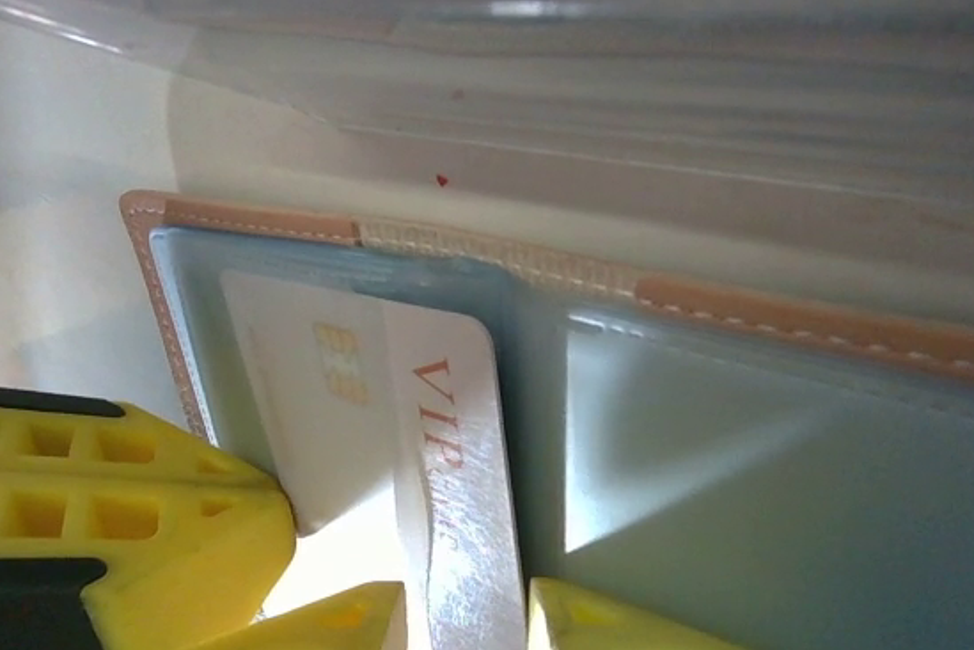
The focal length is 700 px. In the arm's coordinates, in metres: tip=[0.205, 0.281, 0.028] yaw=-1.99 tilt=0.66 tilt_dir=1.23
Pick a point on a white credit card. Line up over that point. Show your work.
White credit card: at (377, 393)
Spot straight below the gripper: (490, 588)
Offset right in the picture ≈ -0.020 m
Offset up in the picture ≈ 0.024 m
Picture right, in the arm's axes = (cos(yaw), sin(yaw)) = (cos(-1.99), sin(-1.99)) = (-0.407, -0.913)
Picture up, in the arm's axes = (-sin(yaw), cos(yaw)) = (0.913, -0.407)
Move = offset right × picture right + offset up × picture up = -0.020 × (-0.407, -0.913) + 0.024 × (0.913, -0.407) = (0.030, 0.008) m
Target = tip + move = (0.205, 0.281) + (0.030, 0.008) = (0.235, 0.289) m
Distance to move = √(0.030² + 0.008²) = 0.031 m
Already lined up (within 0.02 m)? 0.031 ≥ 0.02, so no
